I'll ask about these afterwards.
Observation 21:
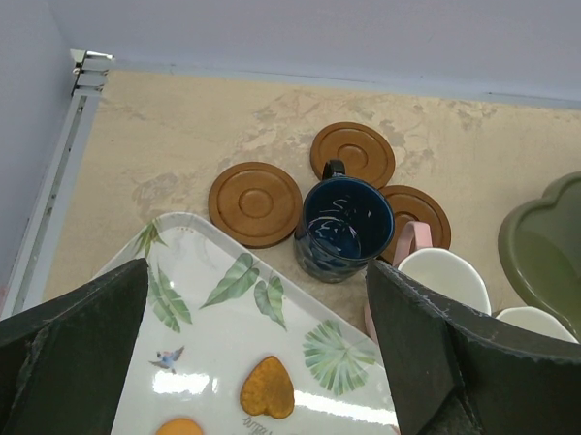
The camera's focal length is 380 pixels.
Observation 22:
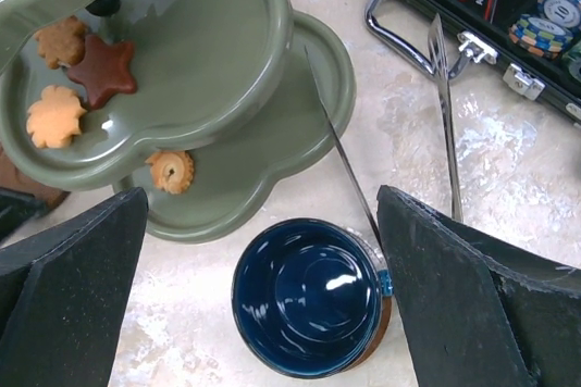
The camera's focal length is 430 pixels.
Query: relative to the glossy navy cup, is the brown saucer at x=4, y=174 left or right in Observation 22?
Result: Left
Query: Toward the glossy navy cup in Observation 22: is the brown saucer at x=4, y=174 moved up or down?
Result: Down
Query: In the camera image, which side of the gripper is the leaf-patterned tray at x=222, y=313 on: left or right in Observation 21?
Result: Left
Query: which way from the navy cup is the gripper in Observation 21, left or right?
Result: Left
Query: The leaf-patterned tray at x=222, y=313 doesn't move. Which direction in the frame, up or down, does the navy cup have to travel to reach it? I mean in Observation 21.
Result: Down
